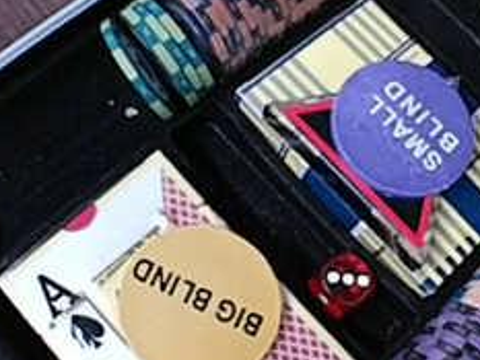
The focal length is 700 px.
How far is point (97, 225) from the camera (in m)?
0.204
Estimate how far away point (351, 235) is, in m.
0.229
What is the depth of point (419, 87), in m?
0.223
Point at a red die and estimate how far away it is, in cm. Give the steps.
Pixel: (345, 284)
Edges: (321, 301), (368, 265)
Apparent size = sqrt((368 - 321)^2 + (301 - 265)^2) = 59 px
Physical size ≈ 1.9 cm
Depth = focal length * physical size / apparent size = 700 * 1.9 / 59 = 22.5 cm
